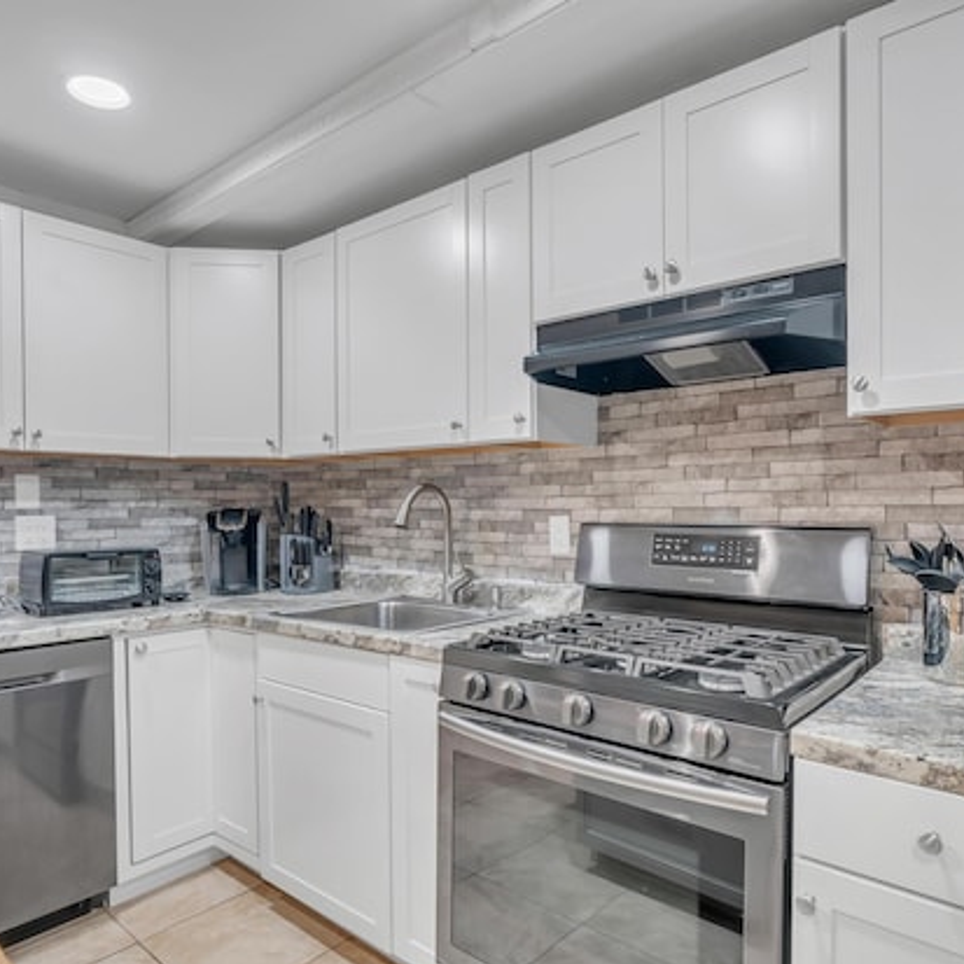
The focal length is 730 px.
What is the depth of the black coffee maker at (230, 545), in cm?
293.6
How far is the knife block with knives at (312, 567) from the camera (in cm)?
293.8
